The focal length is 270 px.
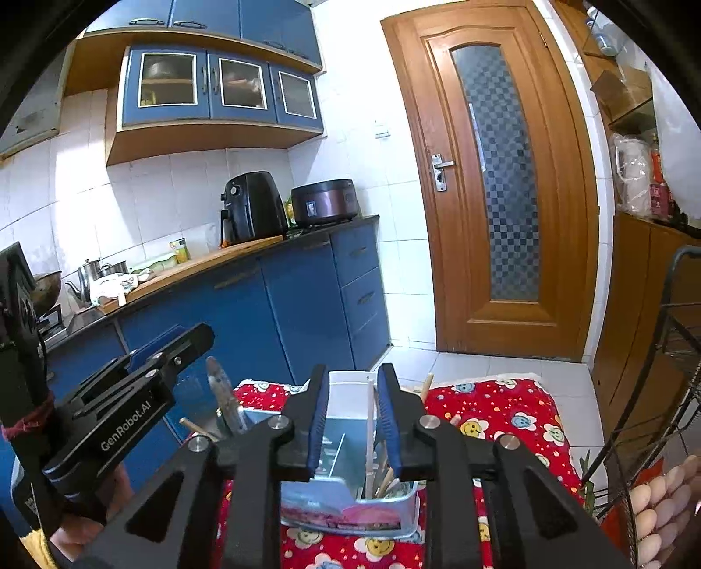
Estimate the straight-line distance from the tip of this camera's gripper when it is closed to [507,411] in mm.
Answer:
312

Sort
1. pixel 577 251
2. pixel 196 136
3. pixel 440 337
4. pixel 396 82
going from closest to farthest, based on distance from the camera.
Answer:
pixel 196 136
pixel 577 251
pixel 396 82
pixel 440 337

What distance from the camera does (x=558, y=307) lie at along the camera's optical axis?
3.330 ft

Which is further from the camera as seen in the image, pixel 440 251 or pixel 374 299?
pixel 374 299

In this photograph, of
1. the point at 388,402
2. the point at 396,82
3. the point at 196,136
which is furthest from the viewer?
the point at 396,82

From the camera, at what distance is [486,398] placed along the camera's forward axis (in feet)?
1.139

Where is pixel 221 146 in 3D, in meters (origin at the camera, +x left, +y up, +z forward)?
(0.641, 0.778, 1.045)

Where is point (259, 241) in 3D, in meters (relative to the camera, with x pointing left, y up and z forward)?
(0.285, 0.193, 0.784)

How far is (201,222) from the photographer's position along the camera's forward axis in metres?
1.058

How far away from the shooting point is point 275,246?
0.811 metres

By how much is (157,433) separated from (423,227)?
1.352 metres

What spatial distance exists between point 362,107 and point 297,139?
0.417m

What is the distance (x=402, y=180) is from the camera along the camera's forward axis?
1.215 metres

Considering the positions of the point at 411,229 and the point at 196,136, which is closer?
the point at 196,136

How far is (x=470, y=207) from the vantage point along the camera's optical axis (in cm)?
108.2

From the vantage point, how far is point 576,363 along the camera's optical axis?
1.022 metres

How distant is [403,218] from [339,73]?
934mm

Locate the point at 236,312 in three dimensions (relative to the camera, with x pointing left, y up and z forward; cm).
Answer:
(33.0, -2.4, 72.1)

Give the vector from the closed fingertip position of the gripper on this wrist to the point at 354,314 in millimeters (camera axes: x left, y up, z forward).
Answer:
(-11, -15, 1132)

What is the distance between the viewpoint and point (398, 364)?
4.769 feet

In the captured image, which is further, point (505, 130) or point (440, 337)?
point (440, 337)

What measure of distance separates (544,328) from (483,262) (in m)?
0.472

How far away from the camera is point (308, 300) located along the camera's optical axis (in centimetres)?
98.3

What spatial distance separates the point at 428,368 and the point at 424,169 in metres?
1.009

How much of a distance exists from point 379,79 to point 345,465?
1.534 m

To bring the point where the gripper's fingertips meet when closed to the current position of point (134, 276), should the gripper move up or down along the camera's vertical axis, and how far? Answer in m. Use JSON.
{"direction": "up", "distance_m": 0.108}

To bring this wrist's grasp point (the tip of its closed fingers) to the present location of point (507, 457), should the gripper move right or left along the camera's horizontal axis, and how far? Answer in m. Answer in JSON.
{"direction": "right", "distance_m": 0.046}
